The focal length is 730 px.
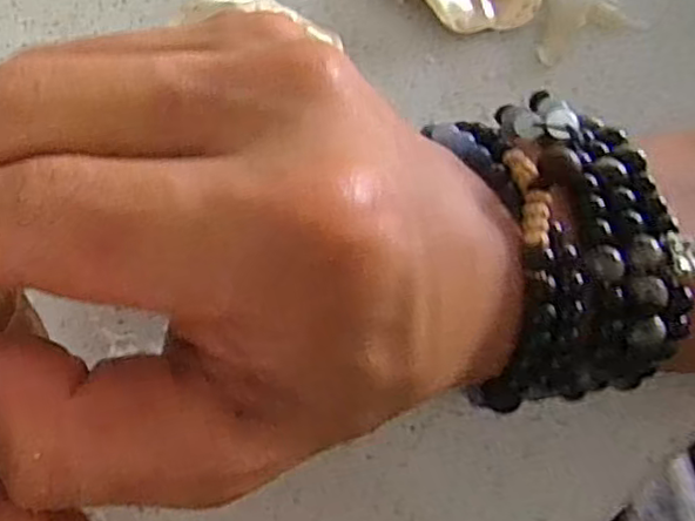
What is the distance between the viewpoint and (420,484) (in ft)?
0.714

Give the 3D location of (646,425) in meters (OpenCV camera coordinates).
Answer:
(0.078, 0.041, 0.233)

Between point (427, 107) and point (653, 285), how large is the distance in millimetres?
100

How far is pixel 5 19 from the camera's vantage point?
0.222 metres

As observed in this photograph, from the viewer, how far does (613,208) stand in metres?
0.170

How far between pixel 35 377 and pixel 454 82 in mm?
177

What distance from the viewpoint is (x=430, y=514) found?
21.6cm

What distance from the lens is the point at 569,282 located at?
0.535 ft

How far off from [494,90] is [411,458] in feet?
0.384

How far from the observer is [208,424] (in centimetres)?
12.5

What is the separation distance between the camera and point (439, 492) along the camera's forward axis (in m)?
0.218

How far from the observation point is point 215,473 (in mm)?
126

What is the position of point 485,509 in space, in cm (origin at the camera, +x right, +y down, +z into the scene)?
(3.3, 6.2, 22.0)

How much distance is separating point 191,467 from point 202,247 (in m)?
0.042

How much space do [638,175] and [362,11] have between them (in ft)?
0.366

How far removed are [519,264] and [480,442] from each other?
3.12 inches

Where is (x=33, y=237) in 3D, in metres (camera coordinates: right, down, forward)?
(-0.045, -0.003, 0.100)

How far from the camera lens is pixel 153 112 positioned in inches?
4.28
